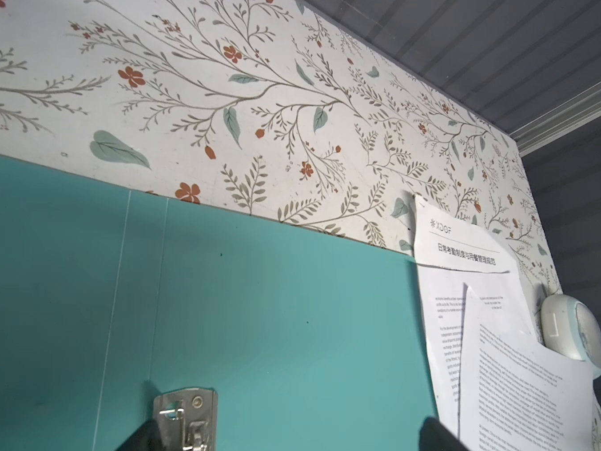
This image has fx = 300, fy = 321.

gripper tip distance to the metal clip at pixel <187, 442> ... 8.6 cm
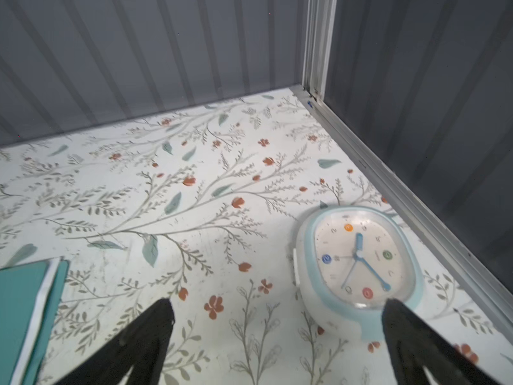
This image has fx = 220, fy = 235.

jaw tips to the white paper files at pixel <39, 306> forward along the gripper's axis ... 6.1 cm
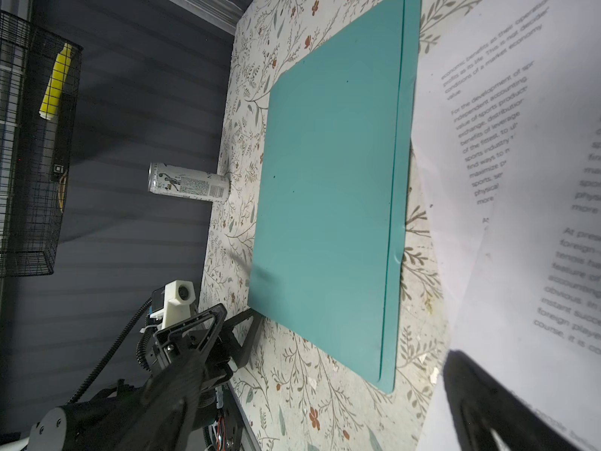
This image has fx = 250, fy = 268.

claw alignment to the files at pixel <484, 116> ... 10.0 cm to the right; 7.1 cm up
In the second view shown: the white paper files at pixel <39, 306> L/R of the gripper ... Left
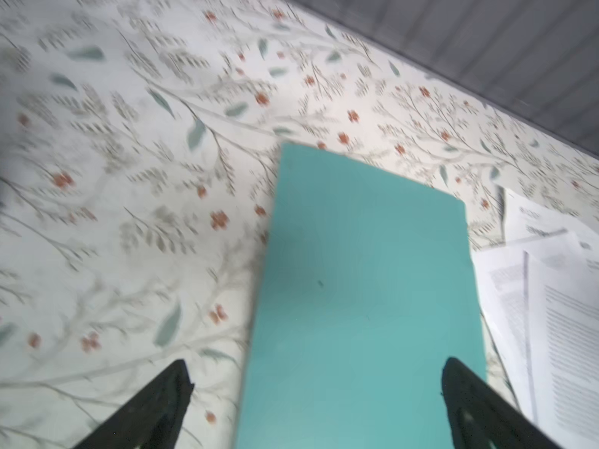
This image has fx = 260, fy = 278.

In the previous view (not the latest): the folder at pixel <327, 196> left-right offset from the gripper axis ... 0.7 cm to the right
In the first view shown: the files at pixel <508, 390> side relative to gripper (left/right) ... Right
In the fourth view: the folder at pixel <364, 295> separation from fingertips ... 17.0 cm
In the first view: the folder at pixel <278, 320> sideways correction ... 0.5 cm to the left
